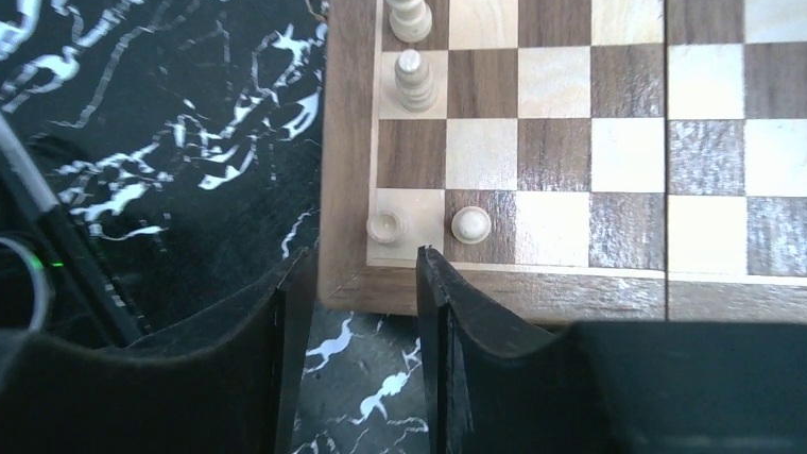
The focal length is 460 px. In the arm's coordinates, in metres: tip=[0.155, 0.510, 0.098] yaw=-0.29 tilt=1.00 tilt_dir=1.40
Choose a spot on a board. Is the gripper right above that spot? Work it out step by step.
Board: at (576, 129)
Where the gripper would land: (390, 257)
Offset right in the picture ≈ 0.079 m
Offset up in the picture ≈ 0.052 m
Picture right, in the arm's axes = (cos(yaw), sin(yaw)) = (cos(-0.29), sin(-0.29)) = (0.958, -0.286)
Picture up, in the arm's axes = (-sin(yaw), cos(yaw)) = (0.286, 0.958)
Move = offset right × picture right + offset up × picture up = 0.079 × (0.958, -0.286) + 0.052 × (0.286, 0.958) = (0.091, 0.027) m
New position = tip + move = (0.155, 0.510) + (0.091, 0.027) = (0.246, 0.537) m
Distance to move = √(0.091² + 0.027²) = 0.095 m
Lined up (within 0.02 m)? 0.095 ≥ 0.02, so no
